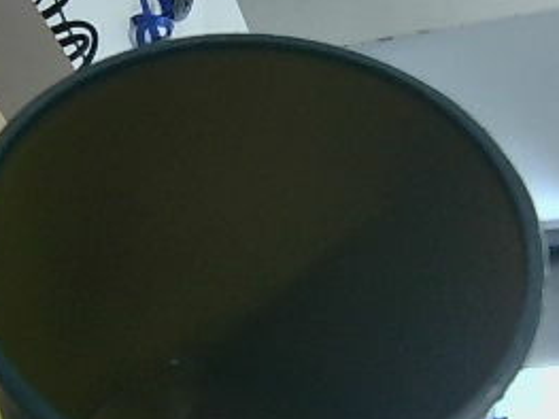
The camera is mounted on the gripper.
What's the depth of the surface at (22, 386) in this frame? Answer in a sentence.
The camera is 0.115 m from the surface at (22, 386).

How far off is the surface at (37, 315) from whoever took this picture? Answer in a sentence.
It's about 0.166 m away.

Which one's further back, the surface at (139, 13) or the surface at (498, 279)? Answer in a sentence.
The more distant is the surface at (139, 13).

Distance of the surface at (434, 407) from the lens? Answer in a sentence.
It's about 0.167 m away.

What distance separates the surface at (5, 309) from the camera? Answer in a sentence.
That's 0.154 m.

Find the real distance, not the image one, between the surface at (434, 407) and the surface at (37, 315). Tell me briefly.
Looks like 0.068 m.

